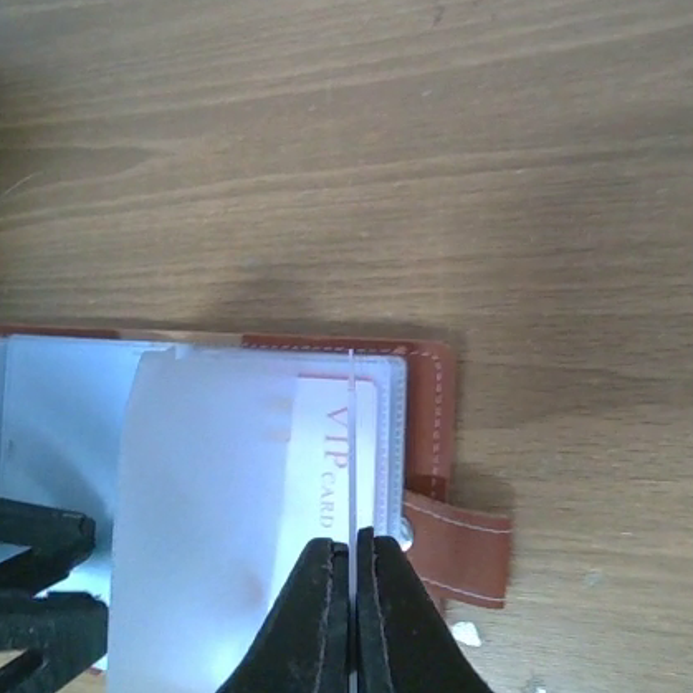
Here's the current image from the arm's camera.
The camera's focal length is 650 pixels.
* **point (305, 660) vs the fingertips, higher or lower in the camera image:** lower
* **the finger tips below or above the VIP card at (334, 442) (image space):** below
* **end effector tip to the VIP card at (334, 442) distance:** 5 cm
